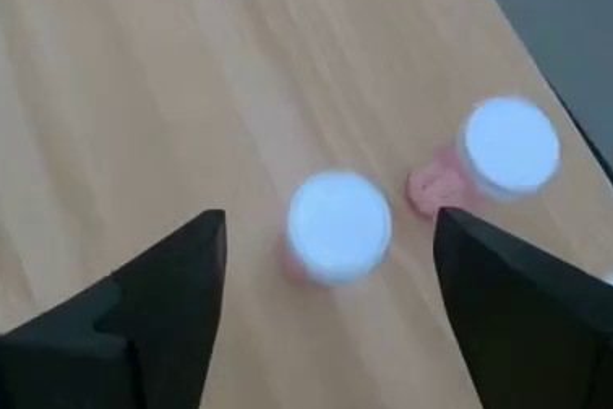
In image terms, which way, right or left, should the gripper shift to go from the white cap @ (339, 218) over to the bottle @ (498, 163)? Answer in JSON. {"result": "right"}
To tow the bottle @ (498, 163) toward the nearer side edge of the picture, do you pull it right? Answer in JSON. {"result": "yes"}
